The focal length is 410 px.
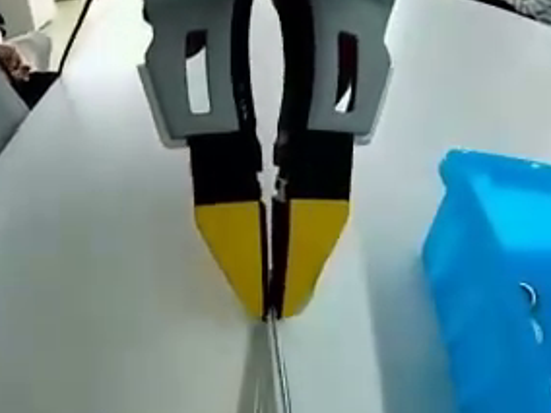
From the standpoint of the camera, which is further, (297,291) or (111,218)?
(111,218)

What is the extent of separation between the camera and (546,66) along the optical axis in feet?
1.399

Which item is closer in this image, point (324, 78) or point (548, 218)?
point (324, 78)

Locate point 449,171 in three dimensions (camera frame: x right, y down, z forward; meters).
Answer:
(0.063, -0.015, 0.142)

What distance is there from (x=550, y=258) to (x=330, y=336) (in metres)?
0.128

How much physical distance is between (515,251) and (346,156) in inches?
4.38

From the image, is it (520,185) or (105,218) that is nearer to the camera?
(520,185)

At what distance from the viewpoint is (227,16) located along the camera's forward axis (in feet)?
0.381

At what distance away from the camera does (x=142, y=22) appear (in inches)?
16.01

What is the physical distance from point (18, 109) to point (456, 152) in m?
0.294

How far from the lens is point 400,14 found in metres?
0.470

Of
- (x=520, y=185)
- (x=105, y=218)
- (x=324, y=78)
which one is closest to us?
(x=324, y=78)

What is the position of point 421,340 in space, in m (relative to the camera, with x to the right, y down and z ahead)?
(0.058, 0.051, 0.147)

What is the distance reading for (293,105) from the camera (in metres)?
0.128

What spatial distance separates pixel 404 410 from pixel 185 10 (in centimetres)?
15.1

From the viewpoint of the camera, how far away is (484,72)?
35.8cm

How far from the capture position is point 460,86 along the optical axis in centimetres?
32.3

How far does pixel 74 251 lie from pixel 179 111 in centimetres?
9.5

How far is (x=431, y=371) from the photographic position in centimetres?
13.8

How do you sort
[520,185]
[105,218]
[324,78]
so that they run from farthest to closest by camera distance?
[105,218] → [520,185] → [324,78]

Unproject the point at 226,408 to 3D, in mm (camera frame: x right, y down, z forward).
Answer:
(-17, 67, 125)

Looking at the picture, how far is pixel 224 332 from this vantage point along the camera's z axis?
147 millimetres

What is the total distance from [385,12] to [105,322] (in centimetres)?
15.1
